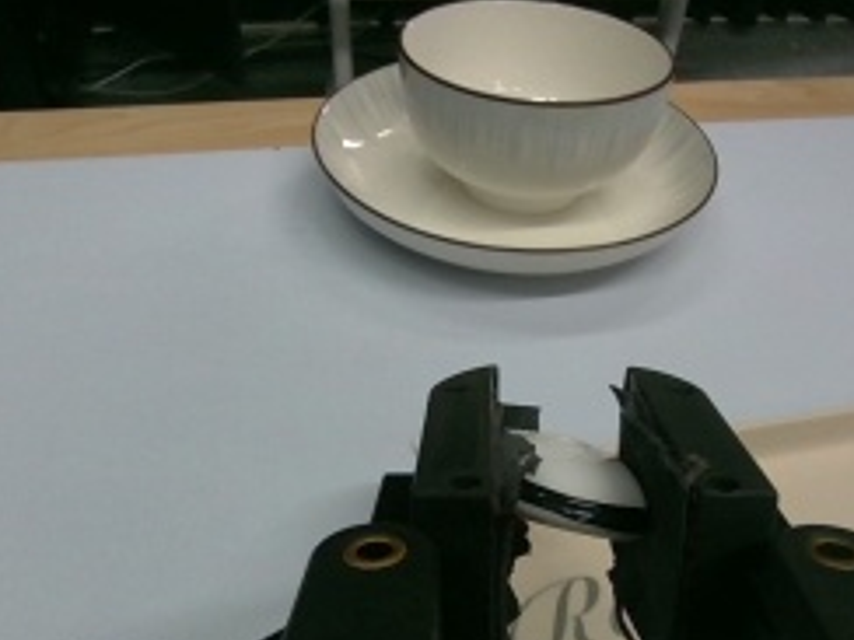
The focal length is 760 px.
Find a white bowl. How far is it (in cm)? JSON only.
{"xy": [533, 75], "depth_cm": 35.9}
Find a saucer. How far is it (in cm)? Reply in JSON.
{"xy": [404, 197], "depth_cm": 34.1}
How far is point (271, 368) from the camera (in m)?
0.275
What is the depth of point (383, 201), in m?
0.336
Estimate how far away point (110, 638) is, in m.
0.201
